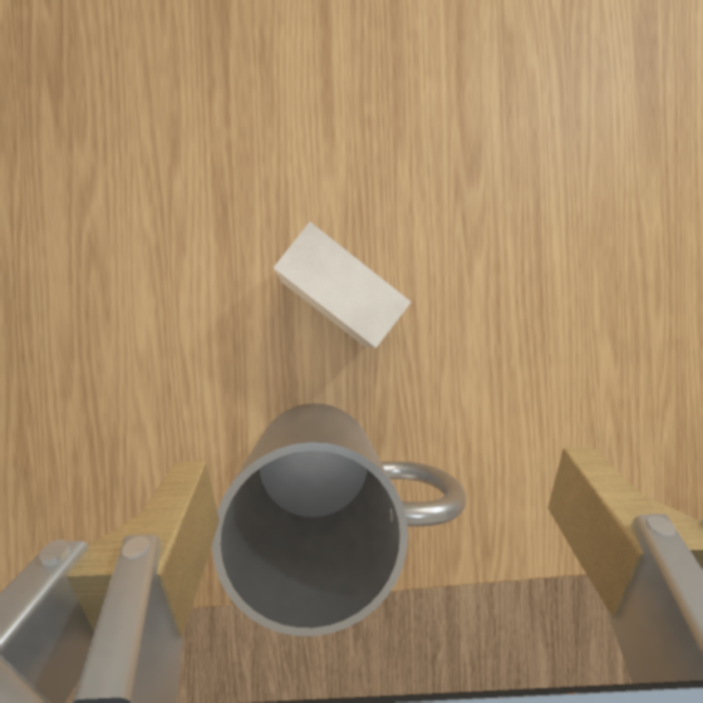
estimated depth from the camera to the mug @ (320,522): 0.245 m
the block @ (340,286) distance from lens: 0.210 m
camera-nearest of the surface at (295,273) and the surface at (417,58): the surface at (295,273)
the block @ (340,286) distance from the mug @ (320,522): 0.138 m
